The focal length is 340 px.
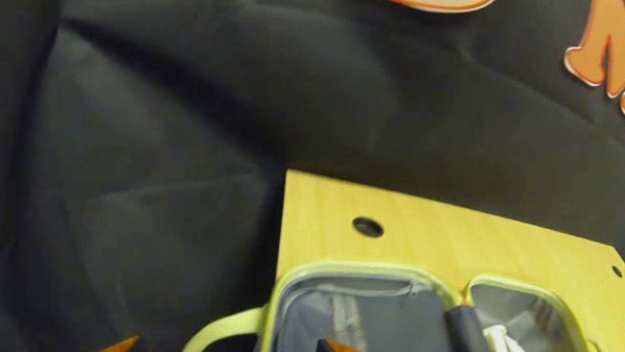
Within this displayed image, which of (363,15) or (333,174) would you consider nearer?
(363,15)

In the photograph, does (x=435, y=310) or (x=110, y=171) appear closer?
(x=435, y=310)

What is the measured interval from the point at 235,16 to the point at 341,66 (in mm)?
183

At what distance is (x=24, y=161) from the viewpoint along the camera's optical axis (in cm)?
38.1

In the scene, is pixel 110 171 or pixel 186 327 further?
pixel 186 327

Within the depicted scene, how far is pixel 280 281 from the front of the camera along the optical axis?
0.354m

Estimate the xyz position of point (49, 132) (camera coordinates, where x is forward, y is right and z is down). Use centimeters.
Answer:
(41.4, -41.1, -9.4)

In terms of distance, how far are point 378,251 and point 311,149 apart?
24.1cm

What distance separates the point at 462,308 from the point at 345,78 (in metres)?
0.407

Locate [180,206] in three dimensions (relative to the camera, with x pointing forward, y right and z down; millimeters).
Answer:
(605, -251, 64)

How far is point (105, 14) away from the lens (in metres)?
0.382

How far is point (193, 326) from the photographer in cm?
73.4

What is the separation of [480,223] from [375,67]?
0.477 m

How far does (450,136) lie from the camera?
0.597 metres

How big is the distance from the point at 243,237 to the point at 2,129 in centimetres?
53.5

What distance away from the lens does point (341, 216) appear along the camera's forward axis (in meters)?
0.598

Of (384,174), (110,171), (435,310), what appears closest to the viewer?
(435,310)

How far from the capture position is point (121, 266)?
1.882 feet

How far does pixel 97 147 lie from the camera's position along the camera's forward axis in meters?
0.479

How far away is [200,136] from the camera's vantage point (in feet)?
1.876

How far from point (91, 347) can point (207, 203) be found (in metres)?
0.494

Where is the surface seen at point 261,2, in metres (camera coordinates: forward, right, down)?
(0.433, -0.057, -0.292)

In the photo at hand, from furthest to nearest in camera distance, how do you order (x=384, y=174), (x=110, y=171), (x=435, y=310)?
(x=384, y=174)
(x=110, y=171)
(x=435, y=310)
